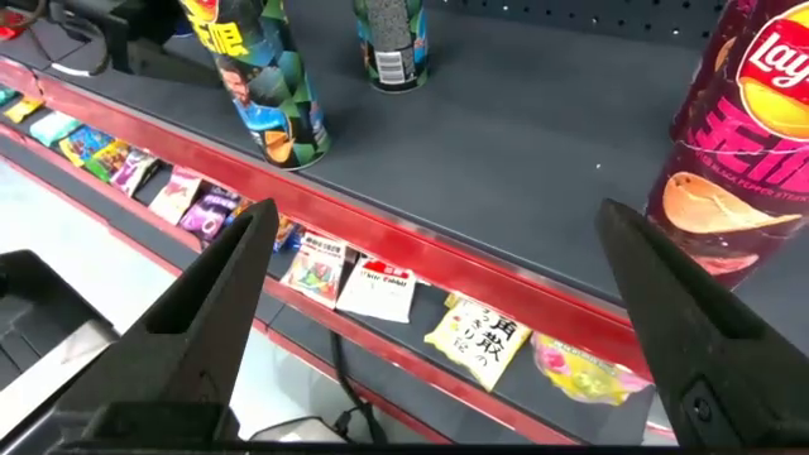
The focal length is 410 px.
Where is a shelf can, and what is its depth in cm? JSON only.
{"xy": [240, 27], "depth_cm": 25.8}
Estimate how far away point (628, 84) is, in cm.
37.6
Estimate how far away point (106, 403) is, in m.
0.065
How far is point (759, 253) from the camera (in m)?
0.190
